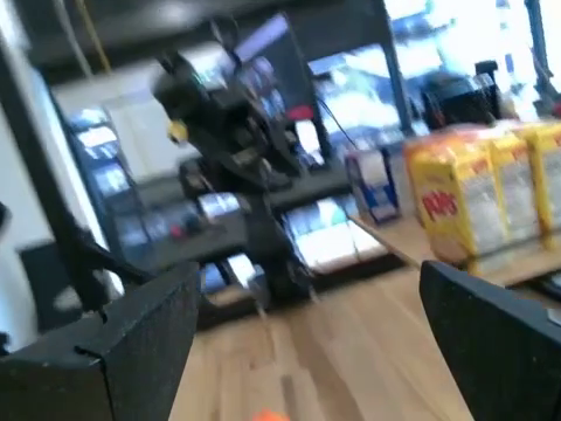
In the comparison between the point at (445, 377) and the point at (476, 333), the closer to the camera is the point at (476, 333).
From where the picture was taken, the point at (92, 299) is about 29 inches away.
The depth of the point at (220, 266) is 45 inches.
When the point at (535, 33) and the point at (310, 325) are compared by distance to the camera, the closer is the point at (310, 325).
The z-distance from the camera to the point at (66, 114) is 134 inches.
